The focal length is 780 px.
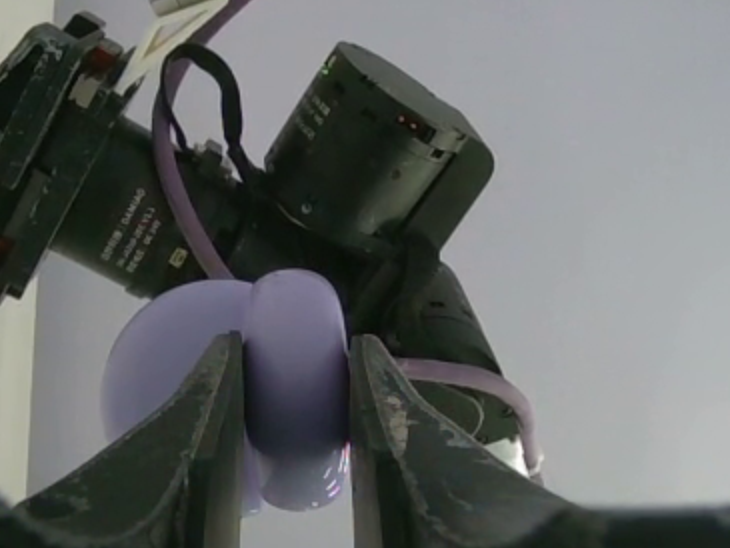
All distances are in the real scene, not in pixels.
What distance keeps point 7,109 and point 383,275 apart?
0.471ft

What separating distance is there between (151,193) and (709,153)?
801 millimetres

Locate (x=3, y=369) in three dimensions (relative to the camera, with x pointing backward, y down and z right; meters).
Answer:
(-0.618, 0.078, -0.296)

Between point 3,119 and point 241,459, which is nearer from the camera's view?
point 241,459

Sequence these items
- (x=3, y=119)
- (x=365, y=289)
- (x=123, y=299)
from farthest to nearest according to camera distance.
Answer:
(x=123, y=299), (x=365, y=289), (x=3, y=119)

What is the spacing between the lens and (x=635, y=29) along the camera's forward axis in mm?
883

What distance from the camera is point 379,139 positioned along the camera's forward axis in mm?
262

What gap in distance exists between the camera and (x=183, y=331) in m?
0.15

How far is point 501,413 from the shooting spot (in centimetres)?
32.4

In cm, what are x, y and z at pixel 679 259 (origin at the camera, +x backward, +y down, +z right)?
(-91.4, -1.8, 35.6)

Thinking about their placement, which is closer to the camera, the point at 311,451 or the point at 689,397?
the point at 311,451

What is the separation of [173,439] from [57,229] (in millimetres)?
185

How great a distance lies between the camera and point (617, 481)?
92.0 centimetres

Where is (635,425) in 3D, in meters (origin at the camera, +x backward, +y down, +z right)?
(-0.919, 0.172, 0.307)

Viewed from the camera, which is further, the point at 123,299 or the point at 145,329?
the point at 123,299

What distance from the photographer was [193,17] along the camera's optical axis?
25.2cm

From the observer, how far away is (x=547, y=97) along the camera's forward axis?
87.1 cm

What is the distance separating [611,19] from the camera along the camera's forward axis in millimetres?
877

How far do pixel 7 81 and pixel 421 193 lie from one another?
0.14 metres

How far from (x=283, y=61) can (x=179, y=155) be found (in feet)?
1.86

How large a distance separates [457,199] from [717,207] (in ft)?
2.40

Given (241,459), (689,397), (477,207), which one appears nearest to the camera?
(241,459)

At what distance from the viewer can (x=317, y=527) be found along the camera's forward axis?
0.86 meters
